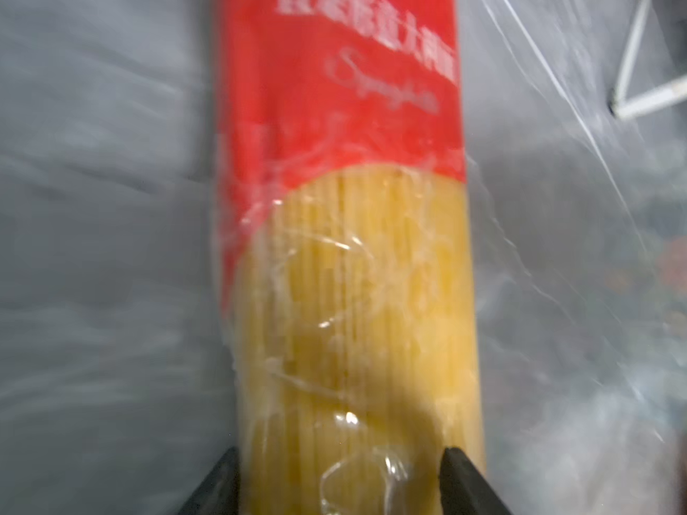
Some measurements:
camera to the point at (484,345) distance pls
Give it in centimeters.
=> 15.7cm
Camera distance of the point at (8,469) in centimeters?
=> 7.3cm
What distance separates the point at (46,305) from the camera in centimeters?
=> 7.8cm
Which one's nearer, the point at (493,319) or the point at (644,192)?
=> The point at (493,319)
Distance, the point at (8,469) to the point at (165,139) in centimeters?
=> 7.6cm
How much distance separates the camera from the point at (275,151) in centimeters?
=> 8.3cm
